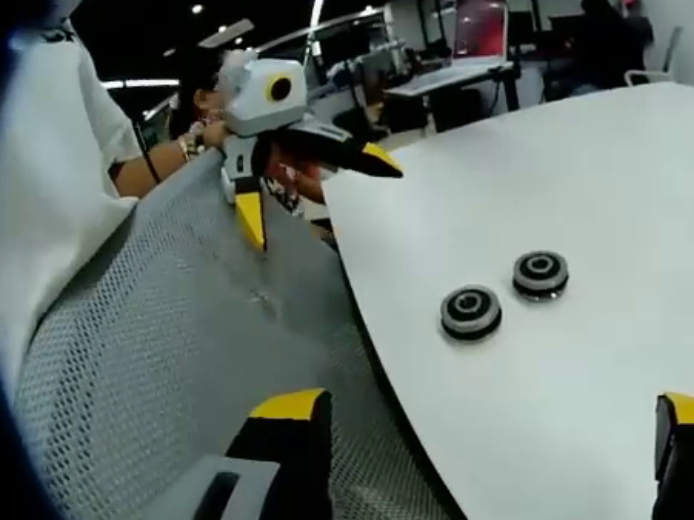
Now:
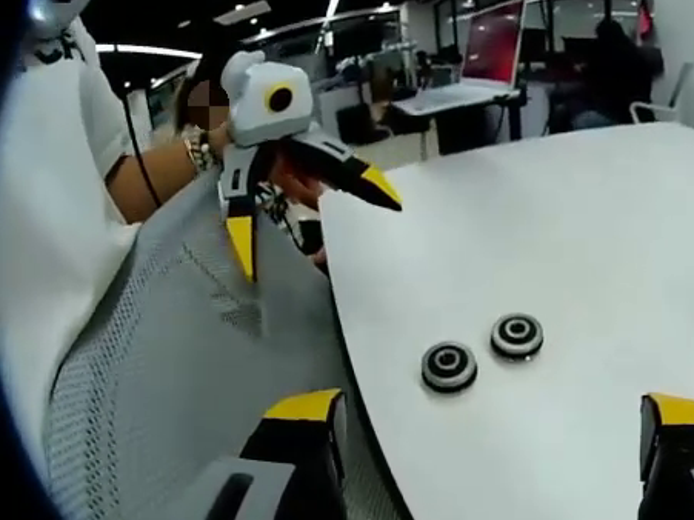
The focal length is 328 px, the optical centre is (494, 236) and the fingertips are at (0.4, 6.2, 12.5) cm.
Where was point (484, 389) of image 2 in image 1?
[509, 332]
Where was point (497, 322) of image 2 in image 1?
[518, 260]
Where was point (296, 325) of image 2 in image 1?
[308, 298]
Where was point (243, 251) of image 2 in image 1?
[253, 221]
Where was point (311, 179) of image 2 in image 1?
[310, 165]
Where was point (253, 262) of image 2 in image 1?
[263, 230]
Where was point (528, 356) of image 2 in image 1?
[554, 292]
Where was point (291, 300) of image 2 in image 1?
[303, 277]
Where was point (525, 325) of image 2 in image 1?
[548, 260]
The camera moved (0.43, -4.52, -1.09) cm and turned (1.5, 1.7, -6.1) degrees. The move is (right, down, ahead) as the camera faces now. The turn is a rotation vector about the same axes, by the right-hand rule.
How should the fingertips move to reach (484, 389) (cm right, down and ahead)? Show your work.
Same point in image 1: (509, 332)
Lens distortion: too large to triangulate
Depth ~ 23.6 cm
Right of the camera ~ -0.8 cm
Down from the camera ~ 12.0 cm
Offset = (right, down, depth) - fingertips = (-0.8, 12.0, 23.6) - (0.4, 6.2, 12.5) = (-1.2, 5.8, 11.1) cm
Between the fingers? no
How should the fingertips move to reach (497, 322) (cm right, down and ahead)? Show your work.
Same point in image 1: (518, 260)
Lens distortion: small
Corrected for the turn = (518, 260) rotated by (-1.5, -1.7, 6.1) degrees = (505, 270)
Parallax in y = 270 - 322 = -52 px
Pixels from centre = 270 - 236 = 34 px
Depth = (focal length * move down - pixels from centre * move ahead) / parallax = (328 * (-4.52) - 34 * (-1.09)) / (-52) = (-1482.56 - (-37.06)) / (-52) = -1445.5 / (-52) = 27.8 cm
Right of the camera = (x - centre x) * depth / focal length = (497 - 494) * 27.8 / 328 = 0.3 cm
Down from the camera = (y - centre y) * depth / focal length = (322 - 236) * 27.8 / 328 = 7.3 cm
Offset = (right, down, depth) - fingertips = (0.3, 7.3, 27.8) - (0.4, 6.2, 12.5) = (-0.1, 1.1, 15.3) cm
Between the fingers? no
